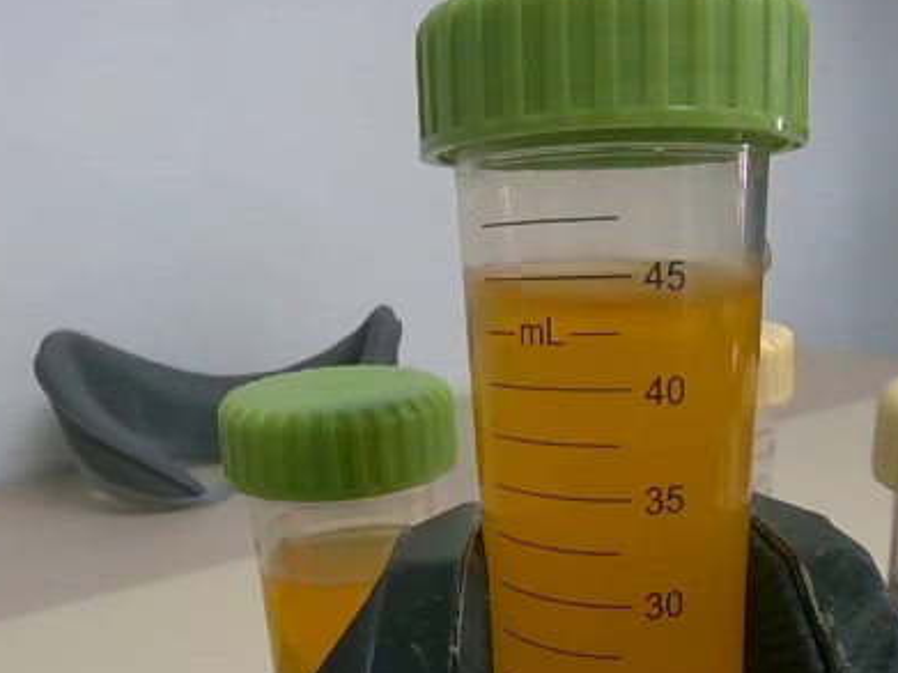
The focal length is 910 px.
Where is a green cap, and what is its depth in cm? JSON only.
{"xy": [605, 49], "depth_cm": 6.9}
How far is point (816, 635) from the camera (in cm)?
6.9
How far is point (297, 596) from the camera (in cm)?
16.7
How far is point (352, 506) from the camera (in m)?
0.158
